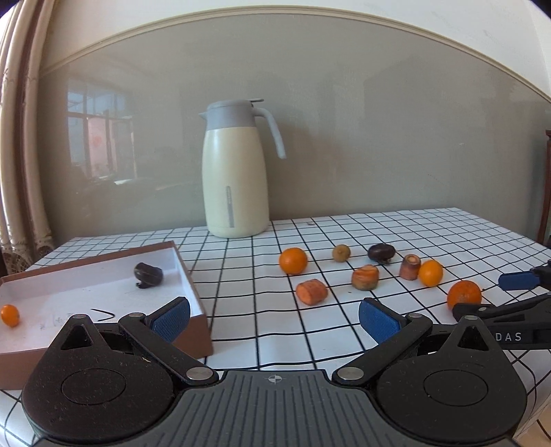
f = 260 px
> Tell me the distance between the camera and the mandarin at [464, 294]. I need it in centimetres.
around 21.5 centimetres
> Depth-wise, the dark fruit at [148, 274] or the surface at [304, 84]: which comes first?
the dark fruit at [148, 274]
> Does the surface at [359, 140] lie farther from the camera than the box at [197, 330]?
yes
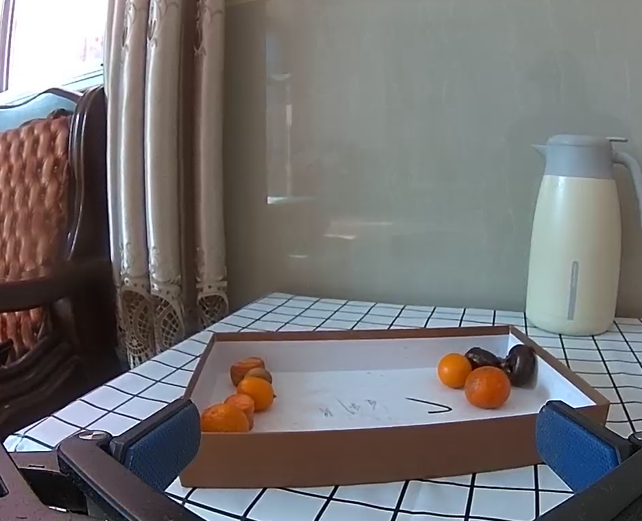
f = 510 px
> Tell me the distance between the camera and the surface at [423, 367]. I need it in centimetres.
around 55.3 centimetres
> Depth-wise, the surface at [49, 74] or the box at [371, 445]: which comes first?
the box at [371, 445]
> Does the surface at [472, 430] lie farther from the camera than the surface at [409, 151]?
no
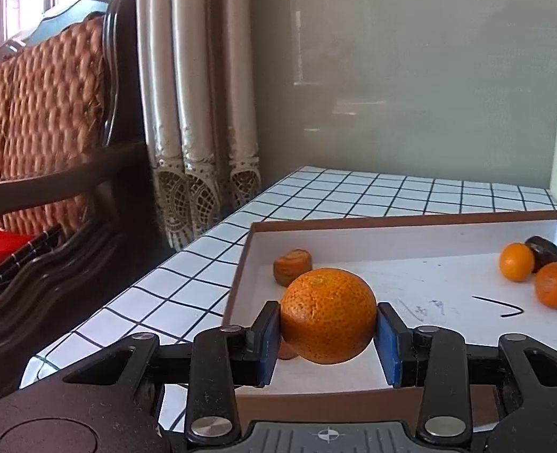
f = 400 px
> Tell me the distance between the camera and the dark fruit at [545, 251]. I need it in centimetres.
around 31.4 centimetres
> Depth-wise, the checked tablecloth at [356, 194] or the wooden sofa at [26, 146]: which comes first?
the checked tablecloth
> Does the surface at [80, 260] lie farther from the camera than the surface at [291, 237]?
yes
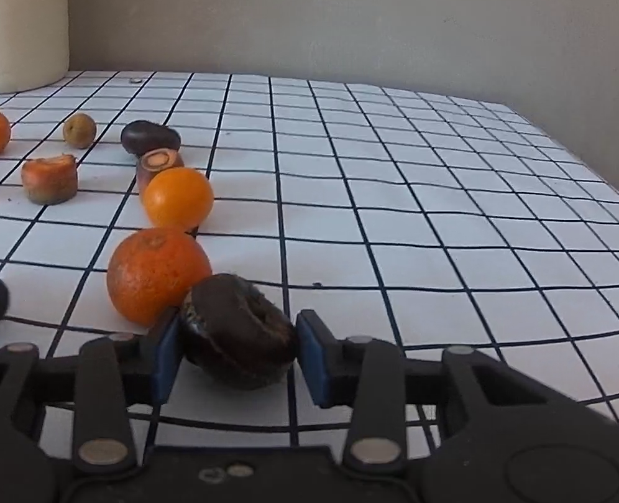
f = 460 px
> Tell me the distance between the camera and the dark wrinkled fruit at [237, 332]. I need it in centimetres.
around 12.8 centimetres
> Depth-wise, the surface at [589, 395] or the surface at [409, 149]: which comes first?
the surface at [589, 395]
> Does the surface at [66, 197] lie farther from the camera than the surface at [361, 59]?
no
